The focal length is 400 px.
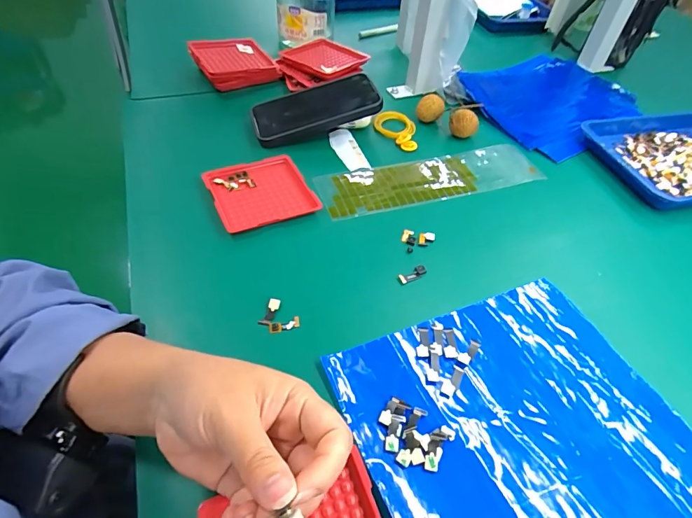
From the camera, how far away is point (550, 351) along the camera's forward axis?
1.085 ft

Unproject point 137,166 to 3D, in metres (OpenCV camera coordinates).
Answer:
(-0.216, -0.096, 0.417)

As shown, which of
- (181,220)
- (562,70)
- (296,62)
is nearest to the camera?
(181,220)

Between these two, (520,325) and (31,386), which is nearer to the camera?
(31,386)

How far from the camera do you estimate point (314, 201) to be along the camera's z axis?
0.42m

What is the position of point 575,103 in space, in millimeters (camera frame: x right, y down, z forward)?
(357, -242, 627)

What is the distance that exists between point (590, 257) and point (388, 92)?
0.35 metres

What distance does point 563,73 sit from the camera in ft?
2.24

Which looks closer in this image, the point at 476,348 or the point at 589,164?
the point at 476,348

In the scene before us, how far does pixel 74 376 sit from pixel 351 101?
0.40 m

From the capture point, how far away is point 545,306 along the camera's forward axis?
0.36 metres

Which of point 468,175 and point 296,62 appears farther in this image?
point 296,62

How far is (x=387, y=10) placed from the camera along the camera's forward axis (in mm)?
788

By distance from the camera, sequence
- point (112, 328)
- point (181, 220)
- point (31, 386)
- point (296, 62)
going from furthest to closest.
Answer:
1. point (296, 62)
2. point (181, 220)
3. point (112, 328)
4. point (31, 386)

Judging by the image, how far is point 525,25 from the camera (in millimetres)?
763

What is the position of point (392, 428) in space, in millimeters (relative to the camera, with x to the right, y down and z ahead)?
(32, 117, 279)

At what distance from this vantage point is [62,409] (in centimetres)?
23.3

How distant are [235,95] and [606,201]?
491mm

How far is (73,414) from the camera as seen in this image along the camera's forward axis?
0.24 metres

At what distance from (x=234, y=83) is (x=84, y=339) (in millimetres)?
420

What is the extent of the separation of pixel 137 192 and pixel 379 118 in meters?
0.31

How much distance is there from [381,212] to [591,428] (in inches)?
10.27

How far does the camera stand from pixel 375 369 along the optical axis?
1.022 feet
